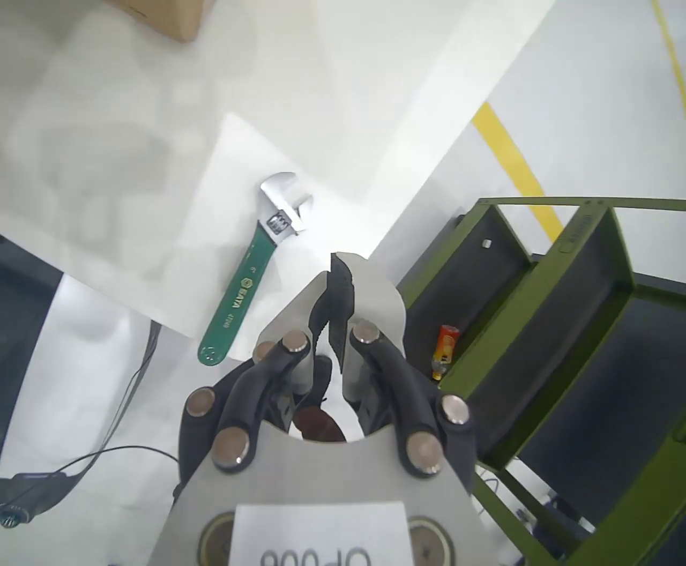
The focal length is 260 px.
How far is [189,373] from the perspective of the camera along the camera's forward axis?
734 millimetres

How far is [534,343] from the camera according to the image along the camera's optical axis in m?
0.597

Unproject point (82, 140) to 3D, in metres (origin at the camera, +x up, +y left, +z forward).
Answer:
(0.082, 0.151, 0.148)

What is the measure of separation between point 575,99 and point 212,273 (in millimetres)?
1629

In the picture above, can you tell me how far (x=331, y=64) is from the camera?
0.172 metres

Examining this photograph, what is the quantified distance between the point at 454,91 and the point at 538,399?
83.5cm

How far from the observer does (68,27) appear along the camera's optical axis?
130mm

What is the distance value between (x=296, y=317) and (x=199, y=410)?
44 millimetres

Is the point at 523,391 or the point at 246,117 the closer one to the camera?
the point at 246,117

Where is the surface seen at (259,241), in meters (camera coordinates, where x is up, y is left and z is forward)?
(0.023, 0.051, 0.183)

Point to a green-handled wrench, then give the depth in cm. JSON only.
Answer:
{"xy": [252, 273], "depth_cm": 18.7}

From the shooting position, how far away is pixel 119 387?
47.4 cm

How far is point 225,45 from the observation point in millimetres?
154

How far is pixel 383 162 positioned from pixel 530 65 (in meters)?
1.248

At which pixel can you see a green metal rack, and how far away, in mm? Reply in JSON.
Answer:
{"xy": [542, 321], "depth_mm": 576}

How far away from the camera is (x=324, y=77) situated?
0.174 metres

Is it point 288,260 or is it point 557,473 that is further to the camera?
point 557,473

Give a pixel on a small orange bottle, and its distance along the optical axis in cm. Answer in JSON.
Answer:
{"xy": [445, 351], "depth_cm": 89.1}

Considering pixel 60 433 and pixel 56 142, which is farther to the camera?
pixel 60 433

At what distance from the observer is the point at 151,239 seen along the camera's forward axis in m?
0.172
